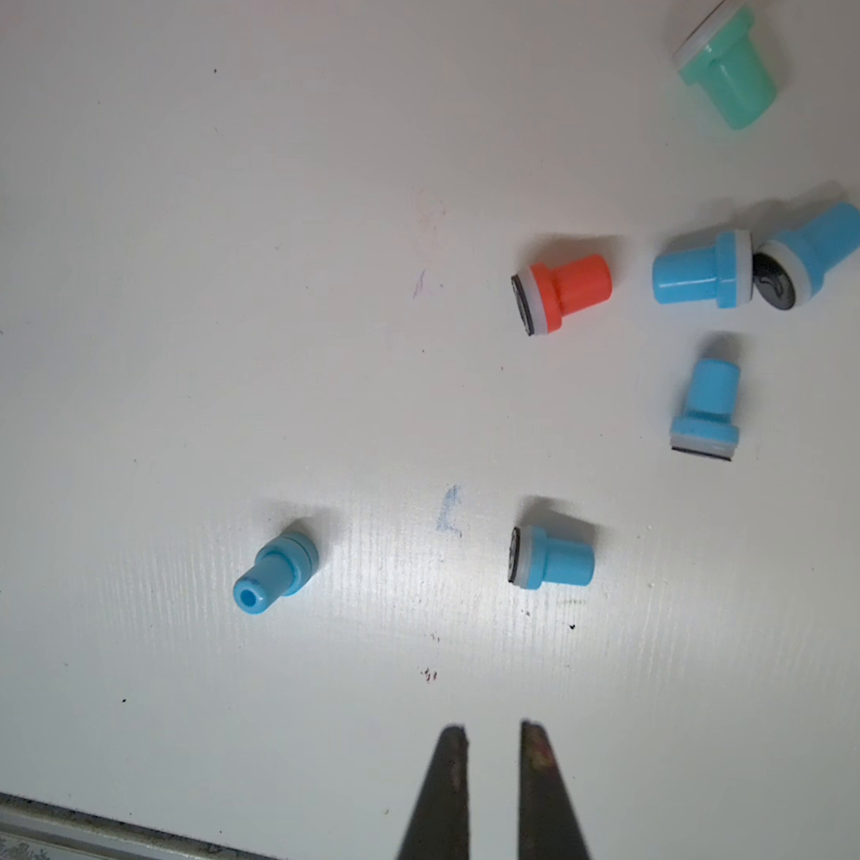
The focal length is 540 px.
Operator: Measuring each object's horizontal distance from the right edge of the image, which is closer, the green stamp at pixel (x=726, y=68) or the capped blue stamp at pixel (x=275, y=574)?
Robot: The green stamp
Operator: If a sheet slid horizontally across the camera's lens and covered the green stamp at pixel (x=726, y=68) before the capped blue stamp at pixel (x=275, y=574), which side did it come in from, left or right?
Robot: Right
